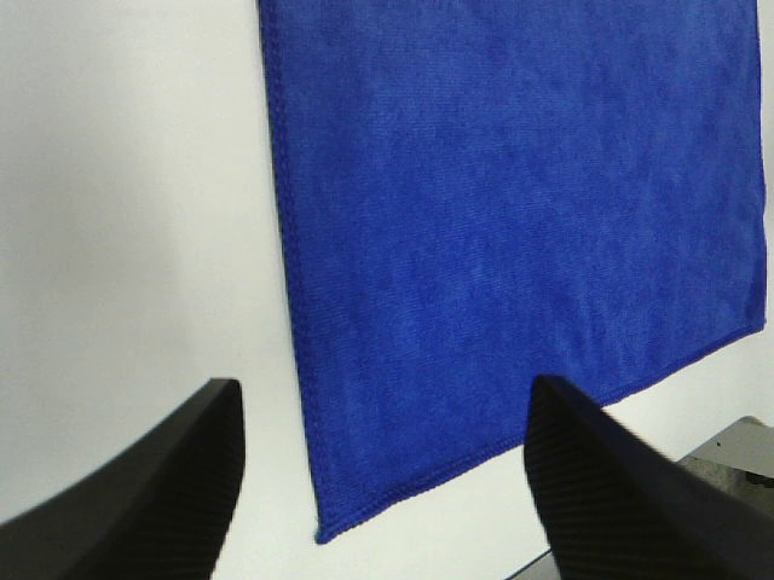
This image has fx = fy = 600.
1. How much higher or lower than the tool line is the blue towel @ (520,181), as seen by the wrist camera? (Unit: cm)
1.7 up
2. Does the blue towel @ (520,181) lie left or right of the jaws?
right
3. If the hand keeps moving straight where it points, how far until the fingertips are level with the blue towel @ (520,181)? (Unit: cm)
13.6
